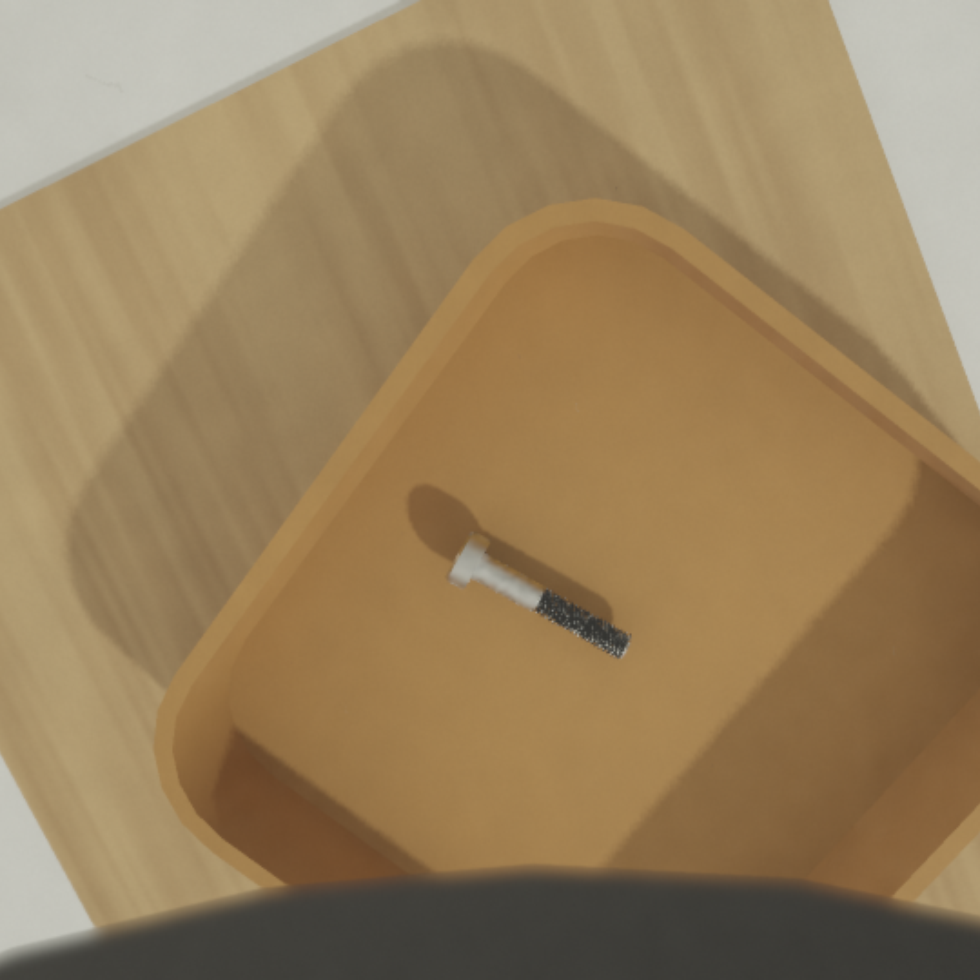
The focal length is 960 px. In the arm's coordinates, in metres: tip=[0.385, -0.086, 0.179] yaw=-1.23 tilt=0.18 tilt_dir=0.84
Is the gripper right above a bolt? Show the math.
Bolt: pixel (534, 596)
Spot straight below the gripper: (575, 528)
Gap right in the picture ≈ -0.008 m
Gap up in the picture ≈ -0.012 m
Picture right, in the arm's axes = (cos(yaw), sin(yaw)) = (cos(-1.23), sin(-1.23)) = (0.334, -0.942)
Picture up, in the arm's axes = (-sin(yaw), cos(yaw)) = (0.942, 0.334)
Move = gap right × picture right + gap up × picture up = -0.008 × (0.334, -0.942) + (-0.012) × (0.942, 0.334) = (-0.014, 0.004) m
Target = tip + move = (0.385, -0.086) + (-0.014, 0.004) = (0.371, -0.082) m
Length of the move = √((-0.014)² + 0.004²) = 0.015 m
Lined up (within 0.02 m)? 0.015 < 0.02, so yes
